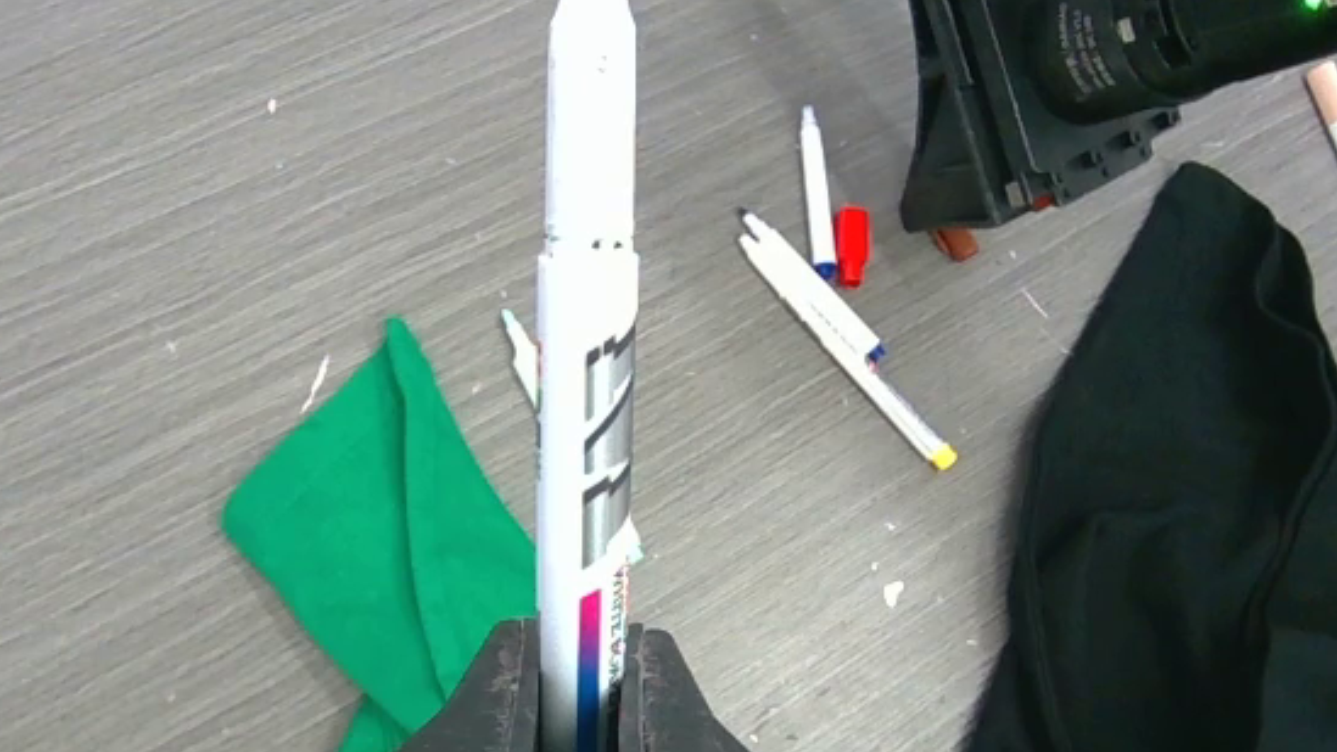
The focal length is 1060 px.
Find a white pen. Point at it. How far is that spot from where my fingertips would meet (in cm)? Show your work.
Where the fingertips would meet: at (569, 656), depth ≈ 14.9 cm
White pen: at (907, 419), depth ≈ 43.1 cm
Forward = object depth - fingertip depth = 43.1 - 14.9 = 28.2 cm
Right of the fingertips ≈ 13.4 cm
Down from the fingertips ≈ -6.3 cm
Distance = √(forward² + right² + down²) = √(28.2² + 13.4² + (-6.3)²) = 31.9 cm
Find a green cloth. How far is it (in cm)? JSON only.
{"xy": [368, 522], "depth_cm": 38.2}
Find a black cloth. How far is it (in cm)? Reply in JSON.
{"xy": [1243, 699], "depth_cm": 38.8}
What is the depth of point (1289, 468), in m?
0.436
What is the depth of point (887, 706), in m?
0.407
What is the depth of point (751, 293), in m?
0.441
